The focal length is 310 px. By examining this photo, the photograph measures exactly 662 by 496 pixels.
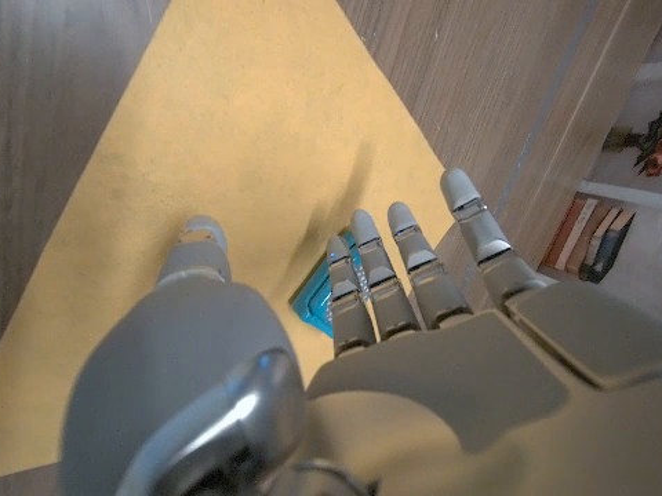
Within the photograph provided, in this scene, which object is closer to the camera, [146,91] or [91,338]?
[146,91]

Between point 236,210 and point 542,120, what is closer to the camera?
point 236,210

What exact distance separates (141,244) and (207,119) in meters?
0.074

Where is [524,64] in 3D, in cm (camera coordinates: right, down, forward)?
(20.5, -17.9, 32.5)

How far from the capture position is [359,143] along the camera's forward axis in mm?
237

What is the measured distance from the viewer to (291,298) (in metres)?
0.253

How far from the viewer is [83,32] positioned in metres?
0.134

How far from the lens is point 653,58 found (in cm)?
50.4

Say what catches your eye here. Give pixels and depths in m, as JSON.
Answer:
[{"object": "felt", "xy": [179, 152], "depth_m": 0.170}, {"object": "phone", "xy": [315, 299], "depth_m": 0.240}]

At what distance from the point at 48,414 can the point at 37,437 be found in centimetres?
1.5

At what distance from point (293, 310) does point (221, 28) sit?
18.2 centimetres

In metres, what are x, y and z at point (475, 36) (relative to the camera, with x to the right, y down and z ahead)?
(0.126, -0.169, 0.269)

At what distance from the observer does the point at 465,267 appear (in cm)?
41.5

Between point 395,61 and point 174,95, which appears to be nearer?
point 174,95

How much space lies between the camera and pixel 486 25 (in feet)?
0.890

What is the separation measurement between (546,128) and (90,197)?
49.4 centimetres

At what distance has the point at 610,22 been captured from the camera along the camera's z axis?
15.70 inches

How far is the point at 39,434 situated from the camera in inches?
7.05
